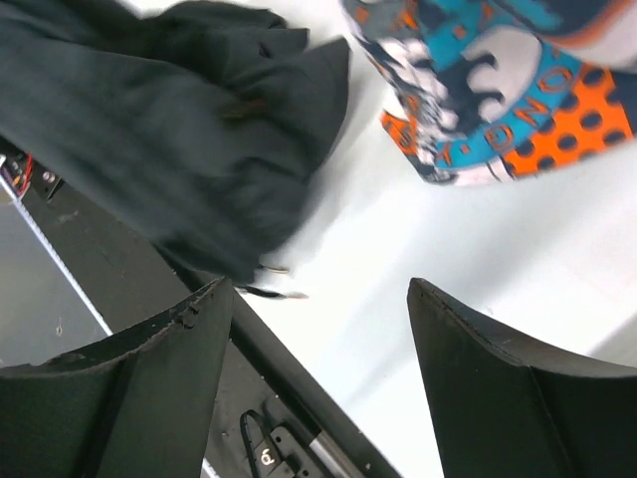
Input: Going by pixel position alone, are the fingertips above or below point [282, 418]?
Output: Above
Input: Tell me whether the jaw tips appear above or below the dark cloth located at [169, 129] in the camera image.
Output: Below
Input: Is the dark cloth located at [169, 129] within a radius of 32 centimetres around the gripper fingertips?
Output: Yes
